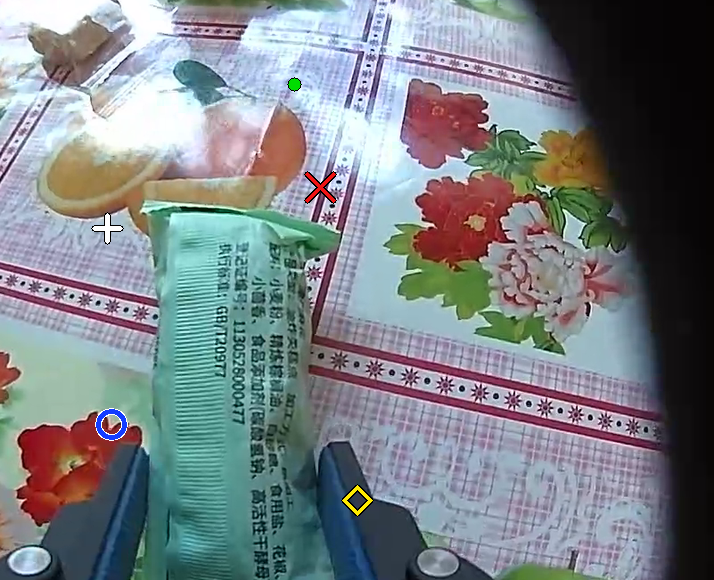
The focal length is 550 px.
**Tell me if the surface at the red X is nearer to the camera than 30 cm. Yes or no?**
yes

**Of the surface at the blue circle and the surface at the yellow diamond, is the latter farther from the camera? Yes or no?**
no

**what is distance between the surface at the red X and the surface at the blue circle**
They're about 9.0 cm apart.

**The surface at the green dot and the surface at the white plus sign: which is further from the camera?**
The surface at the green dot, it's more distant.

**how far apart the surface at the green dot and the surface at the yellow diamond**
Somewhere around 14.4 cm.

